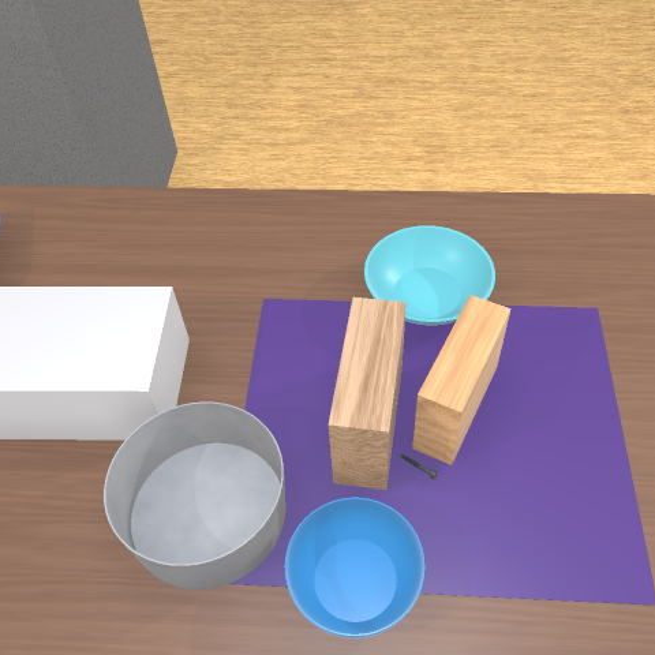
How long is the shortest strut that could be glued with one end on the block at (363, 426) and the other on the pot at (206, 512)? 3.6 cm.
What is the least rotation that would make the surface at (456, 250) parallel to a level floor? 53 degrees.
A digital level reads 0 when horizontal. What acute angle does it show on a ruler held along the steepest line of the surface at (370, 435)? 88 degrees.
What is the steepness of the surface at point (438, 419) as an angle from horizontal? 90 degrees.
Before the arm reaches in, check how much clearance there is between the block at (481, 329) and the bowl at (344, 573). 7.0 cm.
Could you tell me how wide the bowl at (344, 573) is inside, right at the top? 9.6 cm.
